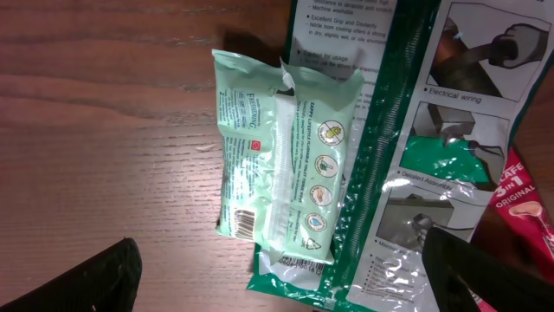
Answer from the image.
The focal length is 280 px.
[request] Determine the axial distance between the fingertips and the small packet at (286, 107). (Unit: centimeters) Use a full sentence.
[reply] Counting only the direction the gripper points, the small packet at (286, 107) is ahead of the jaw tips by 6.4 cm.
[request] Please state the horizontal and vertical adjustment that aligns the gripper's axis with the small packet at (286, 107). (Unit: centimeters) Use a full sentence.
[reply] To line the gripper up with the small packet at (286, 107) in its own frame, it should move 0.5 cm to the right and 3.5 cm up.
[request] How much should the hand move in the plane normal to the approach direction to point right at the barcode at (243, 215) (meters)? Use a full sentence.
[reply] The sideways and vertical offset from the gripper's axis to the barcode at (243, 215) is 0.020 m to the left and 0.038 m down.
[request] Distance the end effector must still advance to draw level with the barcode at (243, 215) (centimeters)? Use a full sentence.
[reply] The fingertips would draw level with the barcode at (243, 215) after a forward move of 7.4 cm.
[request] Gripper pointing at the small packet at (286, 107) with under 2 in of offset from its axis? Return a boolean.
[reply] true
